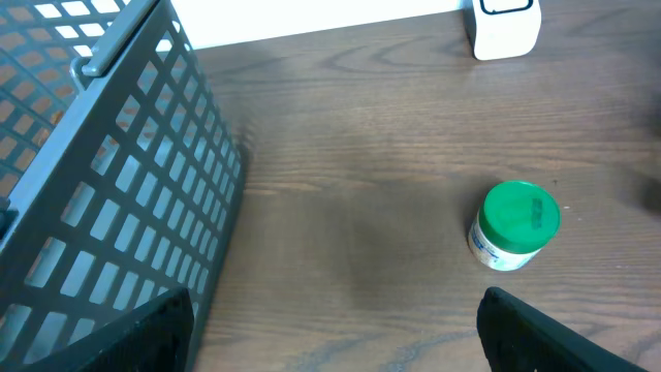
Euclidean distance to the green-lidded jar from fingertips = 0.258 metres
